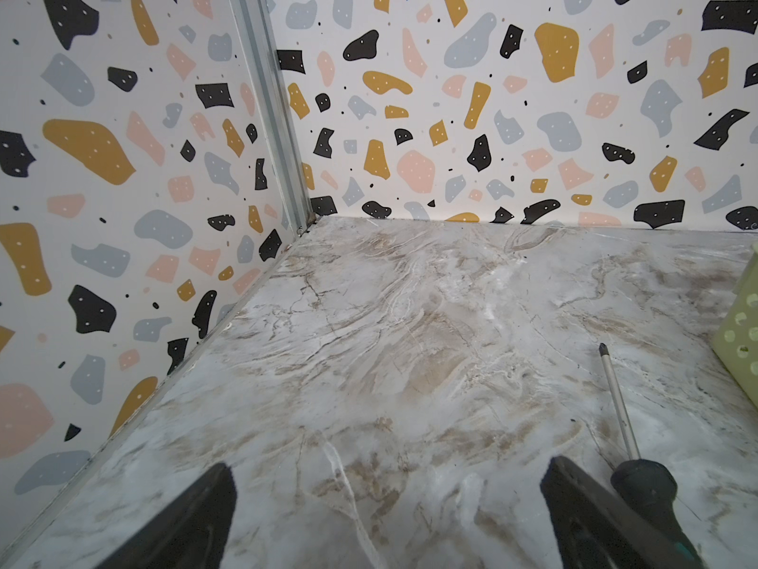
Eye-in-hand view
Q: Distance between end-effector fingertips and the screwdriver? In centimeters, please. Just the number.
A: 15.5
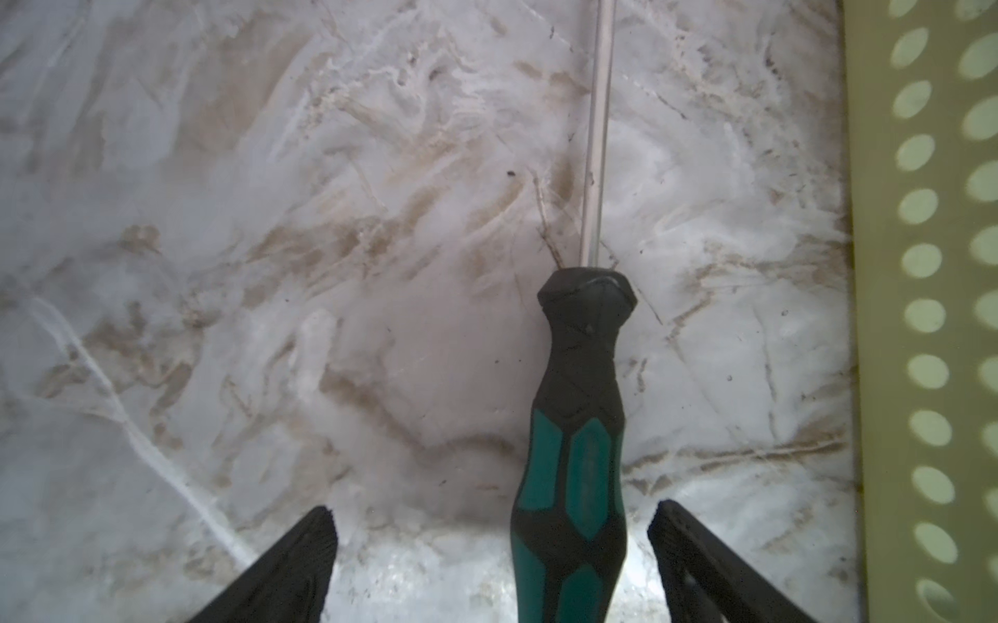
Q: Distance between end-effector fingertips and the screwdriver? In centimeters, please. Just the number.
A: 1.9
